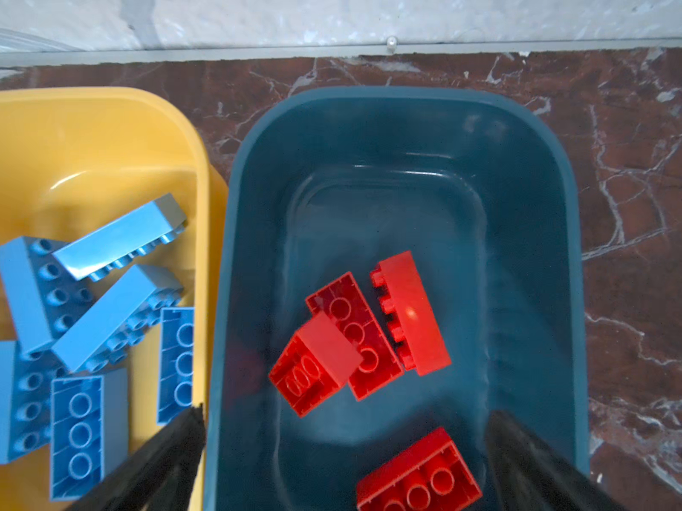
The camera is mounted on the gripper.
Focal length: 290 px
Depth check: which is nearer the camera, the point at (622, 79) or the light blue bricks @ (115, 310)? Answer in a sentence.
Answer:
From the camera's viewpoint, the closer of the point at (622, 79) and the light blue bricks @ (115, 310) is the light blue bricks @ (115, 310).
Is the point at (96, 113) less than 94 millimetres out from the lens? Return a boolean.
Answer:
False
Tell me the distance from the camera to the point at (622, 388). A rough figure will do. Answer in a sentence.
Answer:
The range from the camera to the point at (622, 388) is 189 millimetres.
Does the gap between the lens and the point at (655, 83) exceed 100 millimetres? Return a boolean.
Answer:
True
